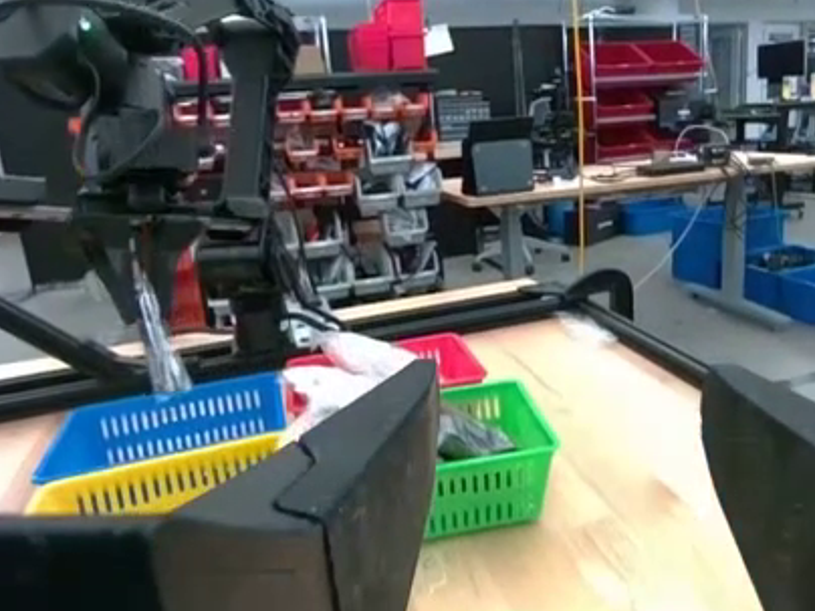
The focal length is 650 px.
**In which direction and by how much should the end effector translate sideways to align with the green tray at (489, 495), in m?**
left by 0.020

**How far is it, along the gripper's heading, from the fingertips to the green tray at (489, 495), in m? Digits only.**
0.229

